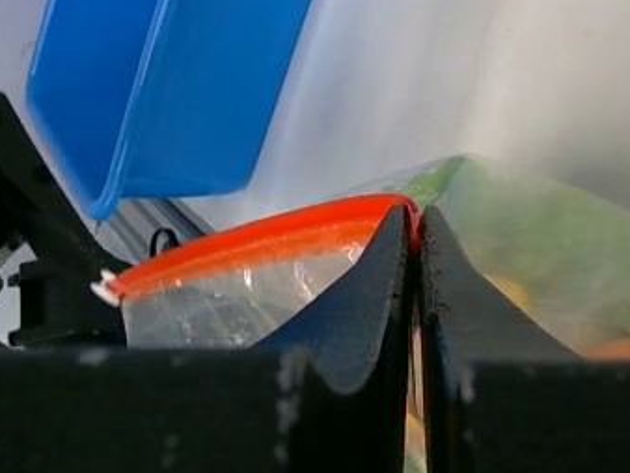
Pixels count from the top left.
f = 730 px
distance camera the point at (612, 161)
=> 13.3 in
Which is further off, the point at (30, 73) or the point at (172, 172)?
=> the point at (30, 73)
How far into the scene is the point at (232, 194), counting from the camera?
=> 25.4 in
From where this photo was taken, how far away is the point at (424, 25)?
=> 18.0 in
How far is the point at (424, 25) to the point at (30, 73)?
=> 18.7 in
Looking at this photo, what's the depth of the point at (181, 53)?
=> 20.0 in
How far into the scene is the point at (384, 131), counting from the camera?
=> 19.0 in
